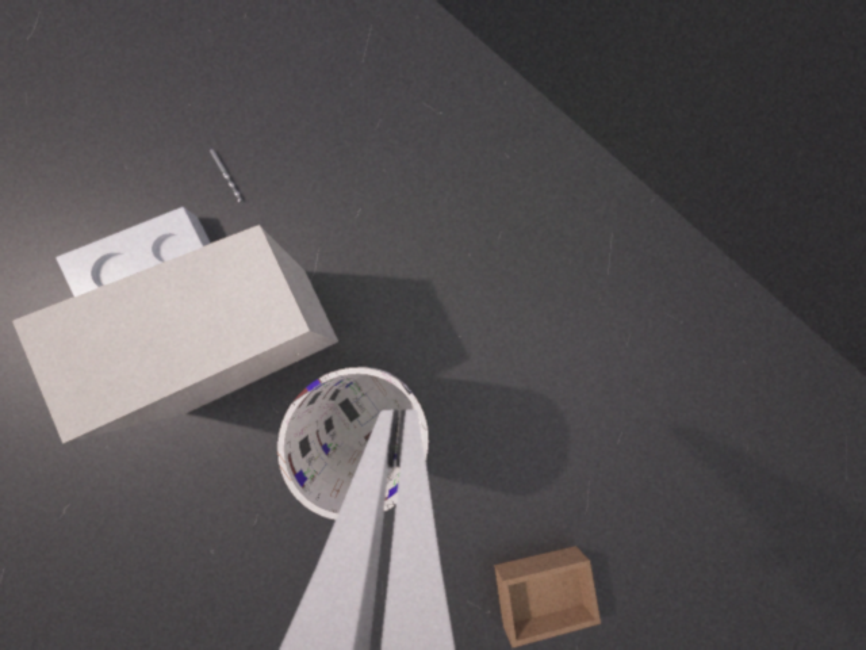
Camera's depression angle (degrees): 80 deg
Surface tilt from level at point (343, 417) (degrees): 0 deg
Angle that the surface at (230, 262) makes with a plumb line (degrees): 90 deg
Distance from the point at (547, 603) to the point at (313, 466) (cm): 25.1 centimetres
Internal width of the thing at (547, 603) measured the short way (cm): 4.3 centimetres
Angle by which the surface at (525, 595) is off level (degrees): 0 deg
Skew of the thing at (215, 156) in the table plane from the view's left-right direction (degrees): 59 deg
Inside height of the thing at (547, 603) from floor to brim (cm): 1.7 centimetres
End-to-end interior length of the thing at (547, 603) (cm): 7.2 centimetres
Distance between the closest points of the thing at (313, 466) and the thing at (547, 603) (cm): 13.9 centimetres
